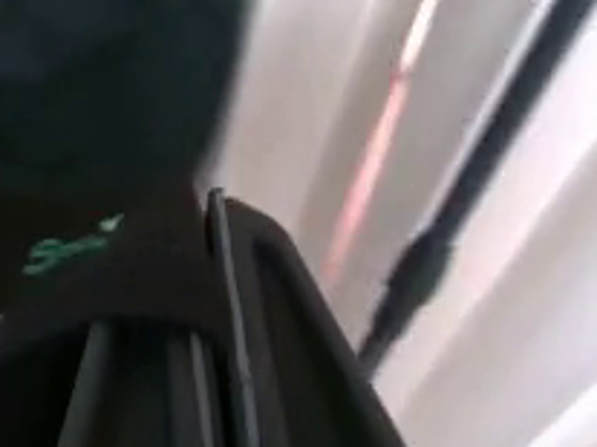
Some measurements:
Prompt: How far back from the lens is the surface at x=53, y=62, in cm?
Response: Relative to the camera, the surface at x=53, y=62 sits at a depth of 67.2cm.

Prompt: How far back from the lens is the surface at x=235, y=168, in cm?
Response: Relative to the camera, the surface at x=235, y=168 sits at a depth of 88.3cm.

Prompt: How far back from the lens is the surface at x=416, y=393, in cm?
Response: Relative to the camera, the surface at x=416, y=393 sits at a depth of 118.9cm.

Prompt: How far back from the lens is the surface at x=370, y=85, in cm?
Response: Relative to the camera, the surface at x=370, y=85 sits at a depth of 89.1cm.

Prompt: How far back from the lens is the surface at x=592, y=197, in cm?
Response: Relative to the camera, the surface at x=592, y=197 sits at a depth of 91.8cm.

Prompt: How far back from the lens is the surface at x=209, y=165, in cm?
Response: Relative to the camera, the surface at x=209, y=165 sits at a depth of 87.5cm.

